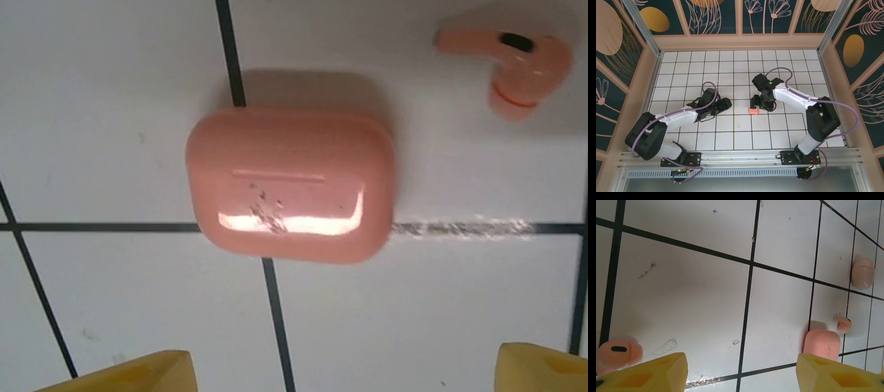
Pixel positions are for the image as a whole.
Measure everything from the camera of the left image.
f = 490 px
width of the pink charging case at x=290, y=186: 5.8cm
